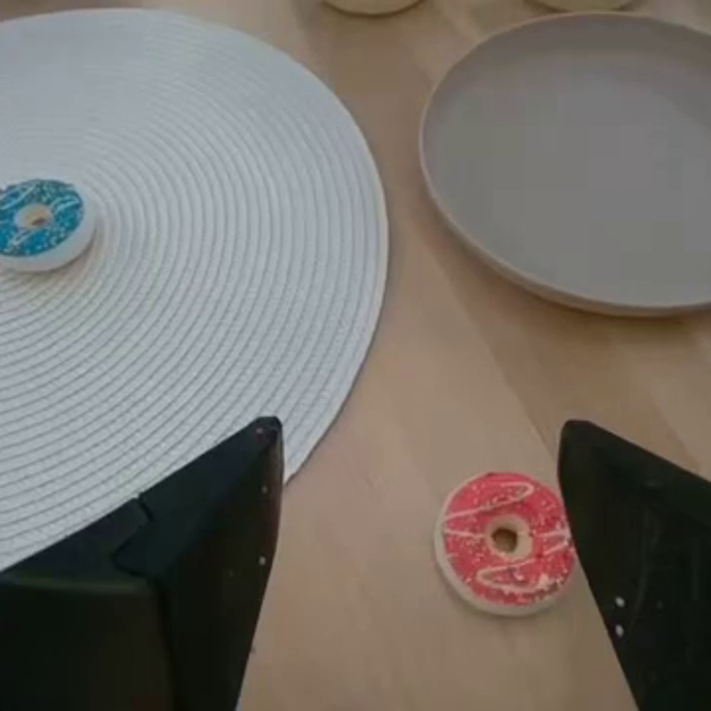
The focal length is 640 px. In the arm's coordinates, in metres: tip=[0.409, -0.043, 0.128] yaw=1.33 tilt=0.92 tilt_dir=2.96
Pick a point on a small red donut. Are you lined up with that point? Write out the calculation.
Small red donut: pixel (504, 538)
Spot straight below the gripper: (427, 609)
Error right in the picture ~ 0.027 m
Error up in the picture ~ 0.022 m
Picture right, in the arm's axes = (cos(yaw), sin(yaw)) = (cos(1.33), sin(1.33)) = (0.238, 0.971)
Picture up, in the arm's axes = (-sin(yaw), cos(yaw)) = (-0.971, 0.238)
Move = error right * picture right + error up * picture up = 0.027 * (0.238, 0.971) + 0.022 * (-0.971, 0.238) = (-0.015, 0.031) m
Goal = tip + move = (0.409, -0.043) + (-0.015, 0.031) = (0.394, -0.012) m
Length of the move = sqrt((-0.015)**2 + 0.031**2) = 0.034 m
Lined up (within 0.02 m)? 0.034 >= 0.02, so no
